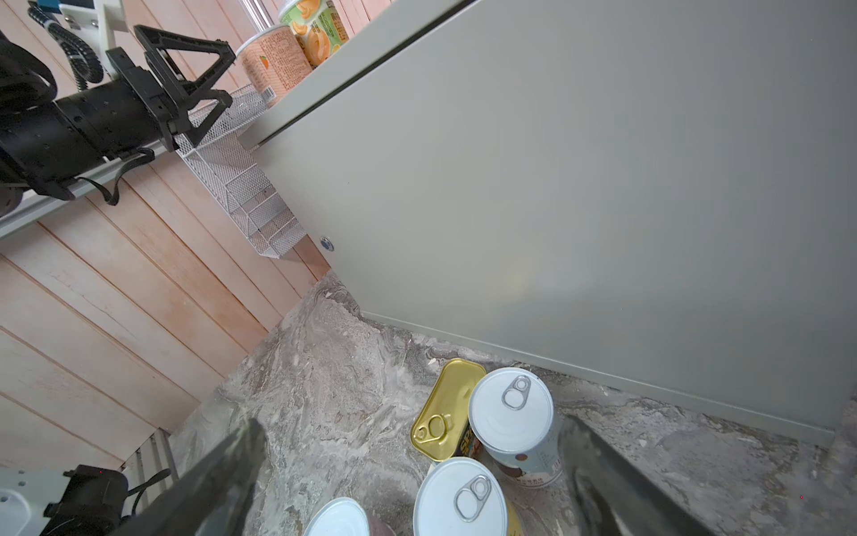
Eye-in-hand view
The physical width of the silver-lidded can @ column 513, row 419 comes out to 6.5 centimeters.
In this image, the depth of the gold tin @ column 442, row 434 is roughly 29.0 centimeters.
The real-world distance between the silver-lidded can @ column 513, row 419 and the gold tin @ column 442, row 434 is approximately 7.2 centimeters.
